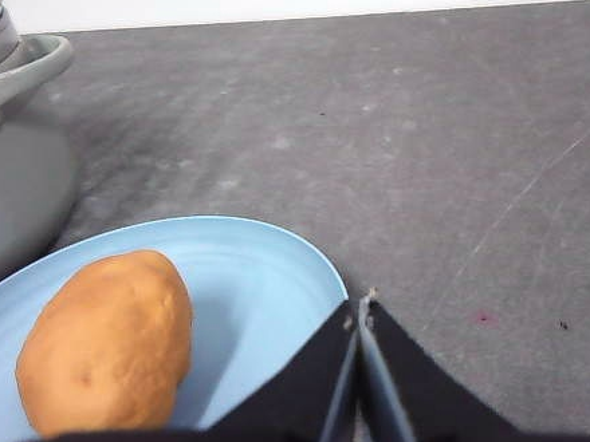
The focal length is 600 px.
**What depth does the camera see the point at (144, 413) at (mm)?**
240 mm.

**How far off is the point at (535, 188) from whoever took this picture (mm)?**
367 mm.

**Which of the point at (79, 196) and the point at (284, 71) is the camera farther from?**
The point at (284, 71).

**depth from camera for the point at (494, 318)
Use mm.**
287 mm.

**Say the depth of the point at (251, 344). Use mm.**
298 mm.

